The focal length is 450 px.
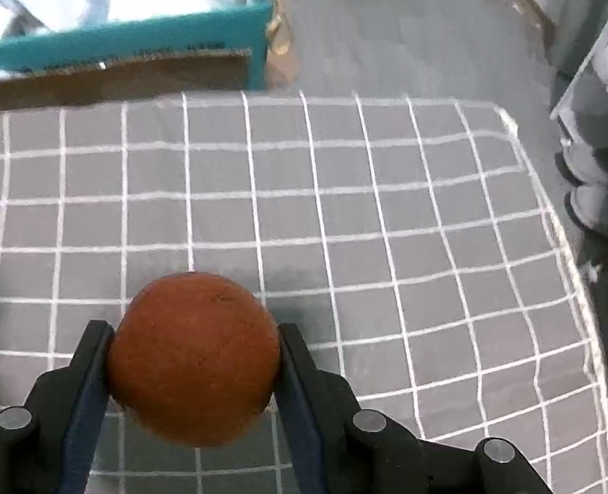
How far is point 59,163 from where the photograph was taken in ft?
0.822

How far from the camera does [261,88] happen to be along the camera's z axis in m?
0.509

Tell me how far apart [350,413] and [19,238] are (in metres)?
0.239

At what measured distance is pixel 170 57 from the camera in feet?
1.329

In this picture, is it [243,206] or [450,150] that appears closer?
[243,206]

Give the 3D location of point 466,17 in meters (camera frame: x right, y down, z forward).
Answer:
(0.525, -0.659, 1.172)

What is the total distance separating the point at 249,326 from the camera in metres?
0.098

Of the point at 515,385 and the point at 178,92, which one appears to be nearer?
the point at 515,385

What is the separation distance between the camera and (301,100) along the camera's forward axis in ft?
0.984

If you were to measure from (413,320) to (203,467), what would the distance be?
14.4cm

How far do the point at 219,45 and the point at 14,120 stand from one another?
0.237 m

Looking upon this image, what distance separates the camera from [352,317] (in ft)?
0.858

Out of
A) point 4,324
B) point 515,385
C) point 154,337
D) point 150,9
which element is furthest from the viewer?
point 150,9

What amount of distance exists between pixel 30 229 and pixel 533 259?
1.069 ft

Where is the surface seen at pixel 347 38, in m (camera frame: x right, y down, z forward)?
(0.124, -0.487, 0.995)

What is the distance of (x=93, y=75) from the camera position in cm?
39.3

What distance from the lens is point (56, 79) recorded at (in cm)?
37.9

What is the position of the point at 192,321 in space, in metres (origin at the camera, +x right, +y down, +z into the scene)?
(-0.024, 0.016, 0.094)

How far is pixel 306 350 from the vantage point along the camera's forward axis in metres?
0.102

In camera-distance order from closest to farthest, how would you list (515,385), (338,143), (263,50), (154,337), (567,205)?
(154,337), (515,385), (338,143), (263,50), (567,205)

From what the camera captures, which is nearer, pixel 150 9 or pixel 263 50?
pixel 150 9

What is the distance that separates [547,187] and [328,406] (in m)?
0.988

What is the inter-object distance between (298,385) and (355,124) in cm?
24.5
